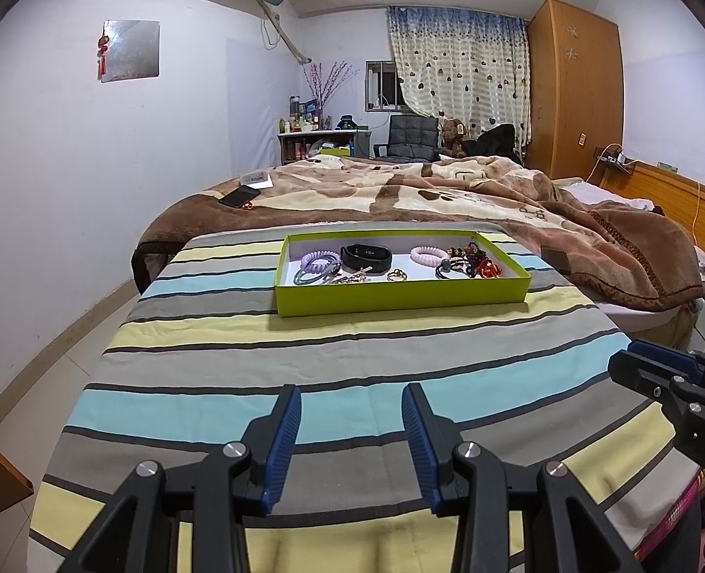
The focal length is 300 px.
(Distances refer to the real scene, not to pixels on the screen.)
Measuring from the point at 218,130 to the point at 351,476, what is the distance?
7.221 ft

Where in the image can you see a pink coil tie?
(428, 256)

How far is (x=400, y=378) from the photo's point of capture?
0.219 m

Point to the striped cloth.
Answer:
[305,399]

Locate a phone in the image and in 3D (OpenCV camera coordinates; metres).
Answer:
[240,197], at (-0.366, -0.299, 0.922)

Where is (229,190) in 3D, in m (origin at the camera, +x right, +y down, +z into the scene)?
(-0.421, -0.338, 0.951)

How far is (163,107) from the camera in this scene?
49.30 inches

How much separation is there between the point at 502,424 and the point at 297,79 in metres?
3.231

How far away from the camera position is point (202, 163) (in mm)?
1692

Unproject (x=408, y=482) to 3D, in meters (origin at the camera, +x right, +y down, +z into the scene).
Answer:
(0.032, 0.109, 0.143)

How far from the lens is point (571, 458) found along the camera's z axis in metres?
0.139

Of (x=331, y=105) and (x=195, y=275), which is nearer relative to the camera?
(x=195, y=275)

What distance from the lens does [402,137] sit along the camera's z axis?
8.039ft

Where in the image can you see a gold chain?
(352, 278)

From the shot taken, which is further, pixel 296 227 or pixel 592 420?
pixel 296 227

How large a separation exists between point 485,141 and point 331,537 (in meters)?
2.754

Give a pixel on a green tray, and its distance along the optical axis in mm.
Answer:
(404, 301), 294 mm

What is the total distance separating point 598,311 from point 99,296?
1.781 meters

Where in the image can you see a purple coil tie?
(321,261)

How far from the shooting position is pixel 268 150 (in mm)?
2374

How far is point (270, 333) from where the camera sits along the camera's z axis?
10.50 inches

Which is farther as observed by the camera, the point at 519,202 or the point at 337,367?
the point at 519,202

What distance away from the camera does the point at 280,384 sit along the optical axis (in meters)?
0.214
